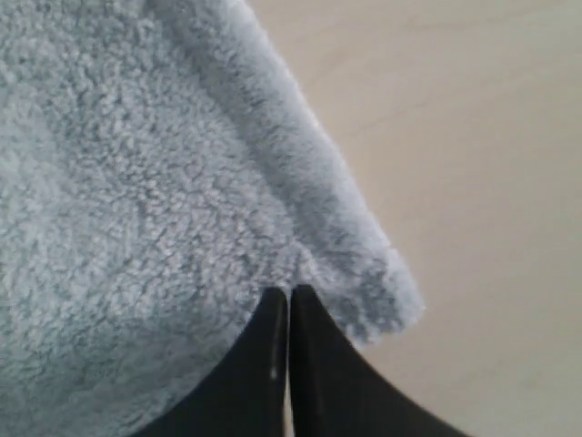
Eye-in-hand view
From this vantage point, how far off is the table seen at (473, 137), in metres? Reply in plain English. Maybe 0.132 meters.
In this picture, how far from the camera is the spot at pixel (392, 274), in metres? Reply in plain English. 0.132 meters from the camera.
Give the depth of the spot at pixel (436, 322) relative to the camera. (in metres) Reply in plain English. The camera is 0.143 meters from the spot at pixel (436, 322).
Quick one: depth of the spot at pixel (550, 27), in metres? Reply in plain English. The camera is 0.127 meters from the spot at pixel (550, 27).
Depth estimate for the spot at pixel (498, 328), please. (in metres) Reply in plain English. Roughly 0.144 meters from the viewpoint.
